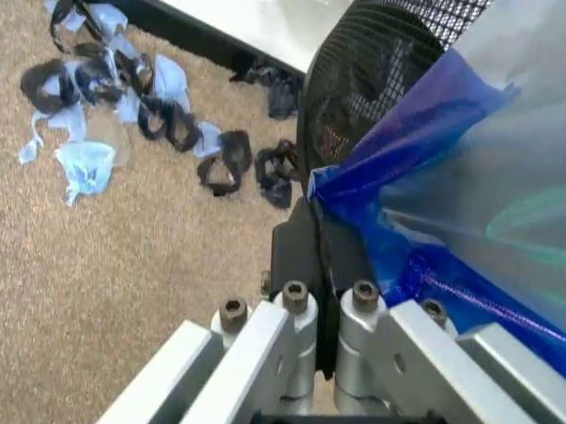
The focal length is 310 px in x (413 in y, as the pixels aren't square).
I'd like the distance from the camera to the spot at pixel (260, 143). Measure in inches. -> 20.4 in
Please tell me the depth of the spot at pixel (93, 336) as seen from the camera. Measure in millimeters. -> 337 mm
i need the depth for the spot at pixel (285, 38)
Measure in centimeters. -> 48.5 cm
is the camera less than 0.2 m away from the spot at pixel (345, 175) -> yep
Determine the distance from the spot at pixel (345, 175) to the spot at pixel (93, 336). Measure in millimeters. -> 335 mm
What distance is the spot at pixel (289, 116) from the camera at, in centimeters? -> 55.7 cm
